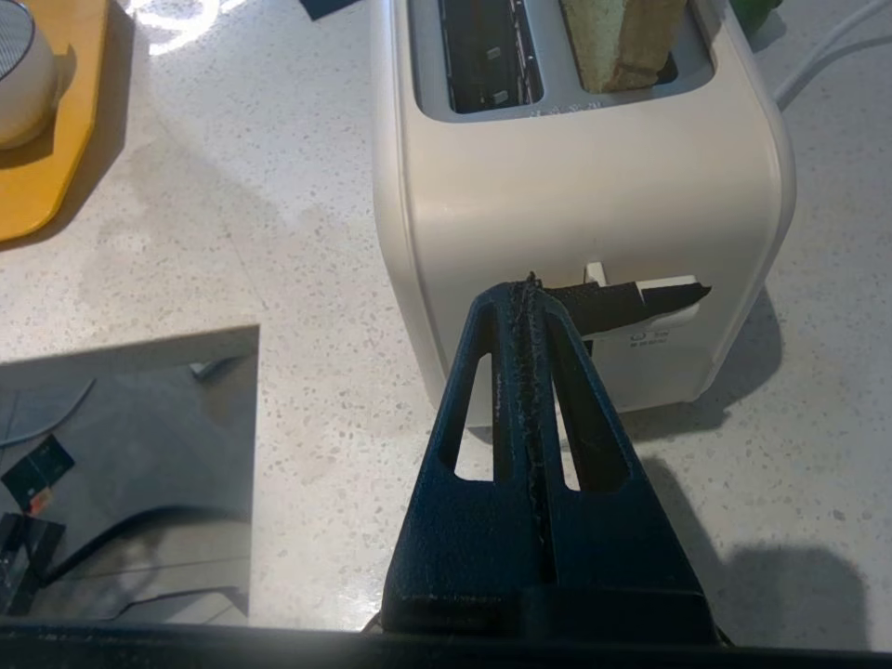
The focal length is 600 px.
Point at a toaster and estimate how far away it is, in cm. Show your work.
Position in the image: (575, 204)
Endpoints: (374, 205), (794, 205)
Apparent span = 794 - 374 = 420 px
True span ≈ 12.1 cm
Distance from the camera = focal length · true span / apparent span = 600 · 12.1 / 420 = 17.3 cm
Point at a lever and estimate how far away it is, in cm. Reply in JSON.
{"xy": [632, 298], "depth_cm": 16.6}
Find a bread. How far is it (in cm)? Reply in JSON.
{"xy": [623, 43], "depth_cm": 17.1}
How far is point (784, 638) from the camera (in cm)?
26.0
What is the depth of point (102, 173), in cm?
42.4
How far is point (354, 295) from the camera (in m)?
0.358
